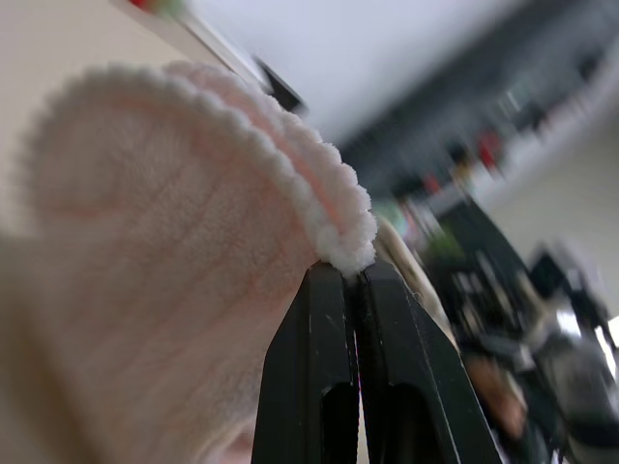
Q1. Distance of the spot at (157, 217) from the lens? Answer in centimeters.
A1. 11.4

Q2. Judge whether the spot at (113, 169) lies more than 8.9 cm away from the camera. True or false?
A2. True.

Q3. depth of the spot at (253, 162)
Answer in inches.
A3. 3.8

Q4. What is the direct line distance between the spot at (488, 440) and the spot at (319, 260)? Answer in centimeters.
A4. 4.8

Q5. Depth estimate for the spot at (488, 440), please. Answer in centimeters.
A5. 5.4

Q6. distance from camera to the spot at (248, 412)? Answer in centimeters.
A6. 9.1

